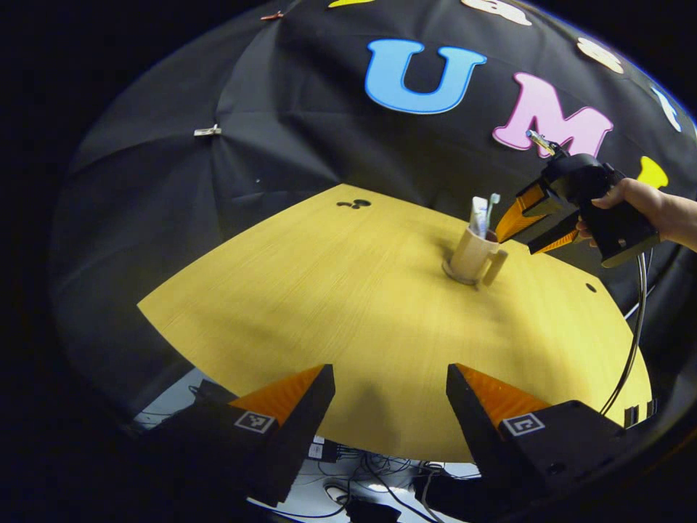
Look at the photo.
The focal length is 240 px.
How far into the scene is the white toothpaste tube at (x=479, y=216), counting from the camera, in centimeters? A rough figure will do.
Roughly 36 cm.
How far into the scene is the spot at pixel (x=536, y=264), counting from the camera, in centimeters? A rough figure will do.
Roughly 54 cm.
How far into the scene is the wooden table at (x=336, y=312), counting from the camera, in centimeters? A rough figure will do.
Roughly 32 cm.
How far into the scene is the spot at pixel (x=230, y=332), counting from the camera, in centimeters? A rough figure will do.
Roughly 26 cm.
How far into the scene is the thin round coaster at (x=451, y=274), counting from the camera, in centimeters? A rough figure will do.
Roughly 43 cm.
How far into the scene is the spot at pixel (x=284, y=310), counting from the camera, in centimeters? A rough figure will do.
Roughly 31 cm.
